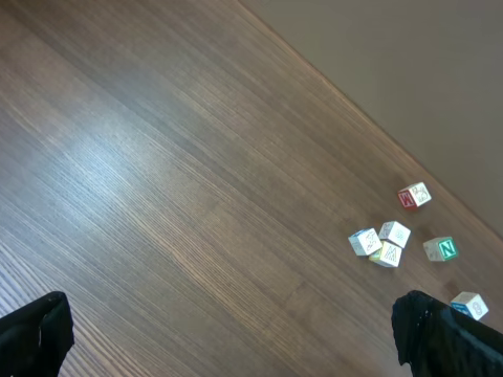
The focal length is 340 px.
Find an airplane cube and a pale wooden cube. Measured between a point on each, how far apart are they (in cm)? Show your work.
Airplane cube: at (466, 303), depth ~ 50.5 cm
Pale wooden cube: at (395, 231), depth ~ 50.2 cm
Gap across the image ~ 15.4 cm
Depth gap = 50.5 - 50.2 = 0.3 cm
Total distance = sqrt(gap across the image**2 + depth gap**2) = sqrt(15.4**2 + 0.3**2) = 15.4 cm
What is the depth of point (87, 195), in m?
0.453
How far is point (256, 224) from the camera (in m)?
0.491
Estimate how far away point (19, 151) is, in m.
0.448
